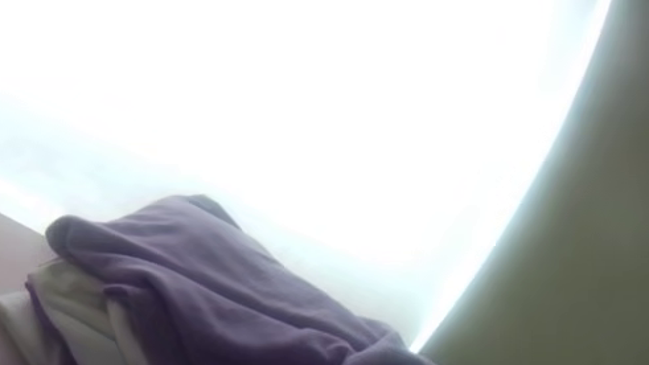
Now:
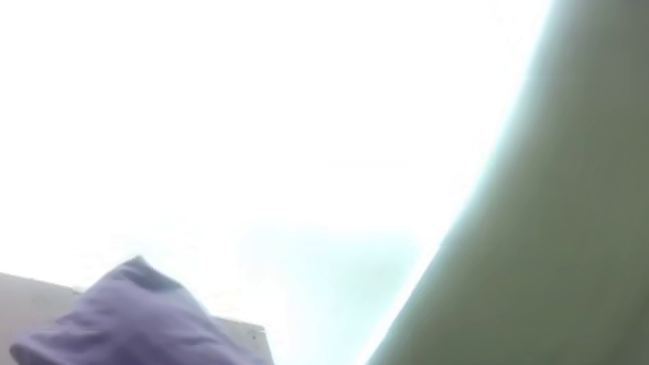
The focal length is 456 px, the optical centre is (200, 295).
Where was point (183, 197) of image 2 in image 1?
hidden
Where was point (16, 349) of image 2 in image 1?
[60, 224]
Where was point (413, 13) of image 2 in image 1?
[454, 95]
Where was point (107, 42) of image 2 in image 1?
[185, 43]
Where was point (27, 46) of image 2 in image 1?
[110, 23]
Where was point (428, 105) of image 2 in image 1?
[453, 181]
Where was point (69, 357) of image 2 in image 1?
[131, 237]
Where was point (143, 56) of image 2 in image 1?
[214, 65]
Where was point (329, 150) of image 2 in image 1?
[359, 202]
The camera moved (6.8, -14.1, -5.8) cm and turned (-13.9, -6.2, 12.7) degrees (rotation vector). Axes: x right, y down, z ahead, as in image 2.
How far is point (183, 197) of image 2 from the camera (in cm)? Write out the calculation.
Same point in image 1: hidden, so can't triangulate
Depth: about 67.8 cm
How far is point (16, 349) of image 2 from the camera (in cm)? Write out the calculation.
Same point in image 1: (60, 224)
Lens distortion: too large to triangulate
Depth: about 34.3 cm
